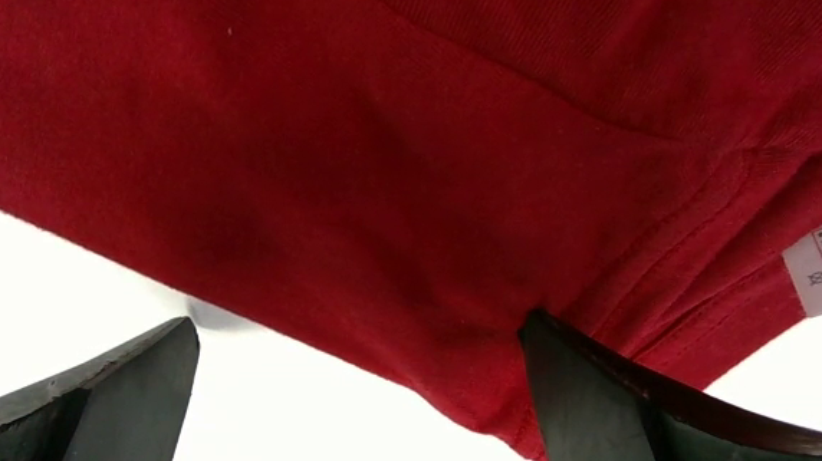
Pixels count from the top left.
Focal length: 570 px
required lateral move for the white care label:
right
